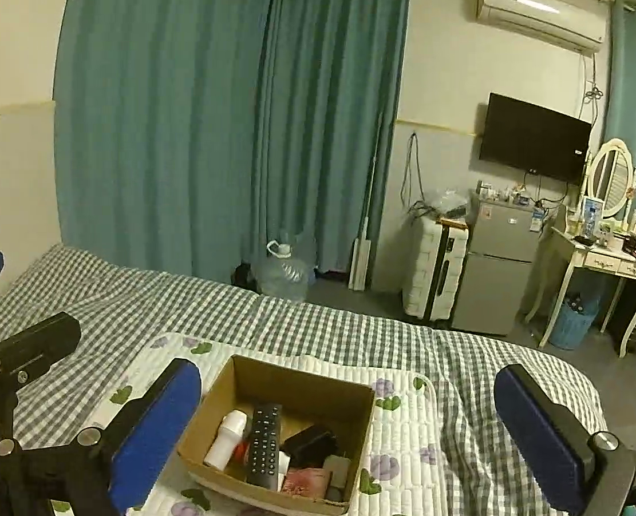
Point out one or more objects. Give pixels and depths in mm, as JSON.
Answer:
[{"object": "white bottle", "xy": [228, 439], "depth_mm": 454}, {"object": "open cardboard box", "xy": [214, 411], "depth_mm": 462}, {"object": "black remote control", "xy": [265, 442], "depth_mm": 436}, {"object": "pink packet", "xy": [305, 481], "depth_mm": 411}, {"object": "green checked cover", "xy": [177, 300], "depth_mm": 757}]

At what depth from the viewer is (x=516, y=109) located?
1749 millimetres

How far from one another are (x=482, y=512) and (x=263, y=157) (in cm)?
231.7

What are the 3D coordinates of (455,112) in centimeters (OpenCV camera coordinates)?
(83.5, -90.9, 193.8)

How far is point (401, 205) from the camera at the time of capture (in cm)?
222.7

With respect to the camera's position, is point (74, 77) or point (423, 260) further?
point (423, 260)

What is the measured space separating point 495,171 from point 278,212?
1494mm

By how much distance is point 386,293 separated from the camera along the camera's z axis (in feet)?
8.07

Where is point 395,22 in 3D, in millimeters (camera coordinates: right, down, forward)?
(458, -1510, 1849)

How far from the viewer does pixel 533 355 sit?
652mm

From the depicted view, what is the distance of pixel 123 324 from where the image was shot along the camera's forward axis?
648 millimetres

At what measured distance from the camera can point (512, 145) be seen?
183.5 cm

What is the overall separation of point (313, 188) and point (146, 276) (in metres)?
1.65

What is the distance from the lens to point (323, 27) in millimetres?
1993

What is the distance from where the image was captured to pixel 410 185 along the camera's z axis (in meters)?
2.17

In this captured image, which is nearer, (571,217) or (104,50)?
(104,50)

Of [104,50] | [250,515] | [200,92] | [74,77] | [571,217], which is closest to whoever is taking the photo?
[250,515]

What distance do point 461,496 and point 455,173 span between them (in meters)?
2.00
